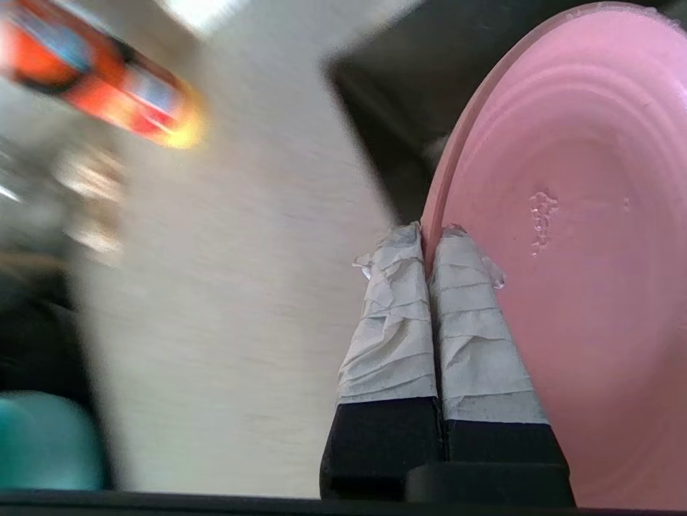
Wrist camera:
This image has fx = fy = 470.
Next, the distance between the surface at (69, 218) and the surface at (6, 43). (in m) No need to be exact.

Approximately 0.20 m.

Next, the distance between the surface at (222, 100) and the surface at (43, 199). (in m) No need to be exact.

Approximately 0.21 m.

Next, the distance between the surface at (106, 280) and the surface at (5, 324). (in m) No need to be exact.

Approximately 0.13 m.

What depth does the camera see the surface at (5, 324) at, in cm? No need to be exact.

Approximately 45 cm.

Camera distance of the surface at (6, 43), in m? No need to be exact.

Somewhere near 0.27 m.

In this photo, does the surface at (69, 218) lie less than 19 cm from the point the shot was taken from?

no

